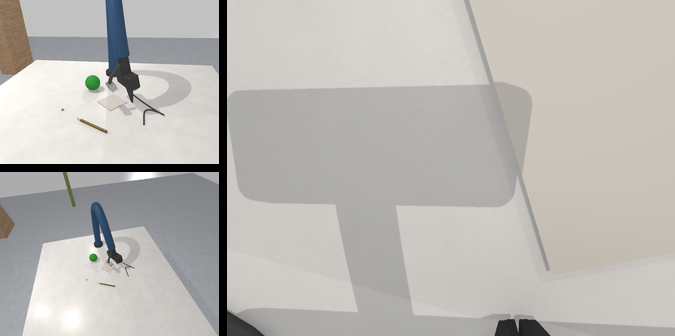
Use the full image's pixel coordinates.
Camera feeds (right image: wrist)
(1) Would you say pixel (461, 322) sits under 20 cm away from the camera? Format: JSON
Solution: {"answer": true}
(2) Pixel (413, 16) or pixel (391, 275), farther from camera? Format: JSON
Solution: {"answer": "pixel (391, 275)"}
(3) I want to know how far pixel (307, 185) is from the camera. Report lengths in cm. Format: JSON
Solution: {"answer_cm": 10.4}
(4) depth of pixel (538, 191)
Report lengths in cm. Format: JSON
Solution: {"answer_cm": 9.3}
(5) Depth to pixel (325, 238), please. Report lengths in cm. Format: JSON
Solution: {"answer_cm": 11.0}
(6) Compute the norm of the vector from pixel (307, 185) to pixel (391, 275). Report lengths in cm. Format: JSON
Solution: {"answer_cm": 3.3}
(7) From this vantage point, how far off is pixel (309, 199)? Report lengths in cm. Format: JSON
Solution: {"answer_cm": 10.6}
